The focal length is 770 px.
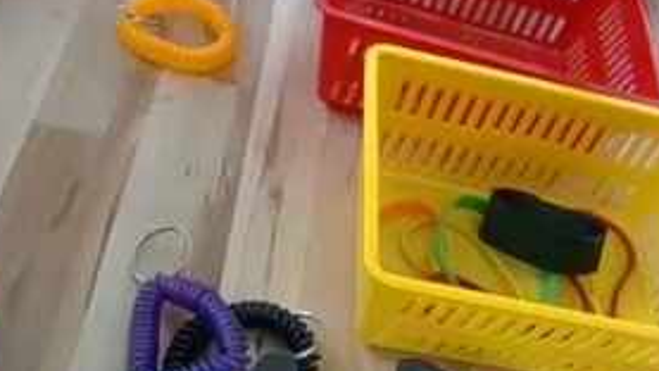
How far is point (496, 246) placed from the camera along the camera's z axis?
32.1cm

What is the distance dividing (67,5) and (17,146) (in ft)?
0.299

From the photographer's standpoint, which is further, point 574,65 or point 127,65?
point 574,65

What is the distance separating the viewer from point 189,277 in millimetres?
281

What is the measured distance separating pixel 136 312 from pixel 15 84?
12.5cm

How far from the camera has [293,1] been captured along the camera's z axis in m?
0.408

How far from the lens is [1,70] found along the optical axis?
323 mm

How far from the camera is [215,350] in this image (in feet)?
0.823

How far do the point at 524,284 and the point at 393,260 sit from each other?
55 millimetres

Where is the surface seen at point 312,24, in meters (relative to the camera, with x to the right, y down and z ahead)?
(-0.009, -0.080, 0.400)

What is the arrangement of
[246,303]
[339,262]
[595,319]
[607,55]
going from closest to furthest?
[595,319], [246,303], [339,262], [607,55]

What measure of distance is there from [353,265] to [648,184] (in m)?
0.137

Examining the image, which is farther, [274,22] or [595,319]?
[274,22]

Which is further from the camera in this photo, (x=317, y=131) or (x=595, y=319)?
(x=317, y=131)

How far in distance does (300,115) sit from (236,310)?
0.381 feet

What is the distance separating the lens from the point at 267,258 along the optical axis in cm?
29.7

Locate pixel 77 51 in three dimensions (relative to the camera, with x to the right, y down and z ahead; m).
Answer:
(-0.112, -0.059, 0.342)

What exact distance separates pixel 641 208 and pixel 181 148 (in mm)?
201

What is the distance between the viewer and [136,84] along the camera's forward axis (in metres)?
0.339

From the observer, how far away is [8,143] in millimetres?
299

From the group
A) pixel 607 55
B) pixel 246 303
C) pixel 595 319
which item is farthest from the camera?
pixel 607 55

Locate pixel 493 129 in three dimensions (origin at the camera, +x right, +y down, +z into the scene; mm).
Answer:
(67, -22, 328)

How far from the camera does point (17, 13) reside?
0.348 metres
